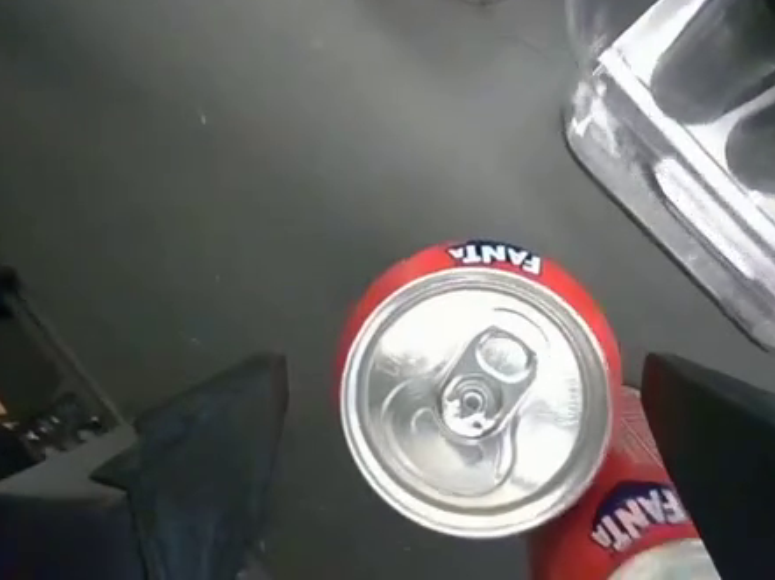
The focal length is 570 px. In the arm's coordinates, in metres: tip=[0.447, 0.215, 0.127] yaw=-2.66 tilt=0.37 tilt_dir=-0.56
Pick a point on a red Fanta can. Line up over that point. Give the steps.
Red Fanta can: at (476, 409)
Going straight down, the gripper lands at: (471, 357)
Gap right in the picture ≈ 0.001 m
Gap up in the picture ≈ -0.011 m
Picture right, in the arm's axes = (cos(yaw), sin(yaw)) = (cos(-2.66), sin(-2.66)) = (-0.886, -0.463)
Picture up, in the arm's axes = (-sin(yaw), cos(yaw)) = (0.463, -0.886)
Move = gap right × picture right + gap up × picture up = 0.001 × (-0.886, -0.463) + (-0.011) × (0.463, -0.886) = (-0.006, 0.009) m
New position = tip + move = (0.447, 0.215) + (-0.006, 0.009) = (0.441, 0.224) m
Length of the move = √((-0.006)² + 0.009²) = 0.011 m
Lined up before the move (within 0.02 m)? 0.011 < 0.02, so yes
